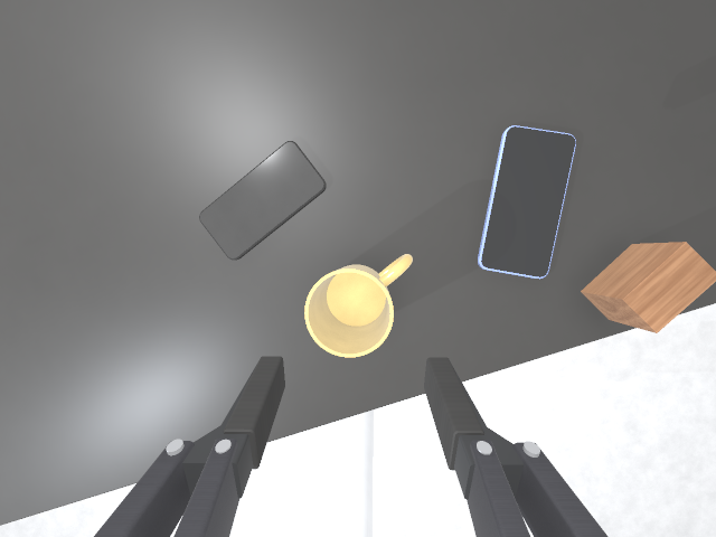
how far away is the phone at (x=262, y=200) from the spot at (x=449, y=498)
1.39m.
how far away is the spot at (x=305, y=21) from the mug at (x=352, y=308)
0.33m.
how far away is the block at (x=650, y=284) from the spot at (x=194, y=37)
0.54m.
